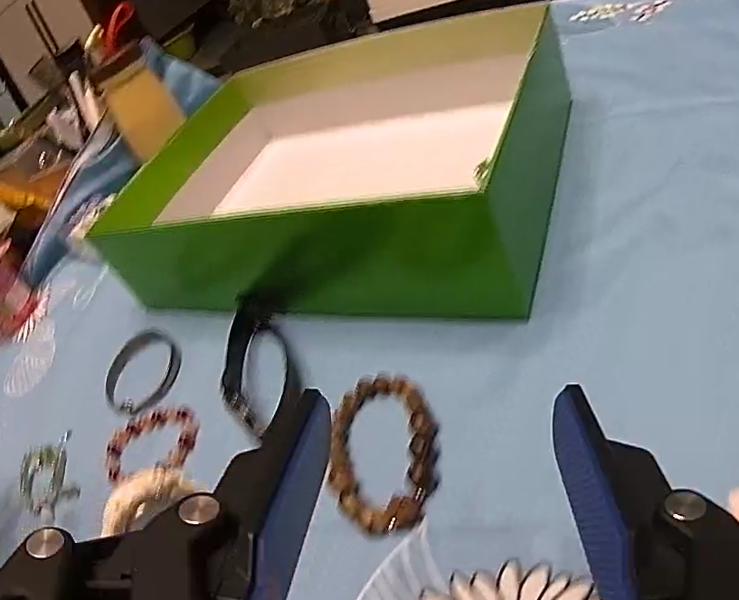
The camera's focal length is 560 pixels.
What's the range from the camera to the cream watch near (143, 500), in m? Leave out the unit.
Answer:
0.212
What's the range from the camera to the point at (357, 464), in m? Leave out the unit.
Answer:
0.228
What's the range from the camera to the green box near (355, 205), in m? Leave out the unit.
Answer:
0.224
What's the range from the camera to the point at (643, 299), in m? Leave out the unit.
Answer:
0.223
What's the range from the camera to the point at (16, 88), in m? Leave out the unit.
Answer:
2.665
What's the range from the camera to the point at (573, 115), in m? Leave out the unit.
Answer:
0.341
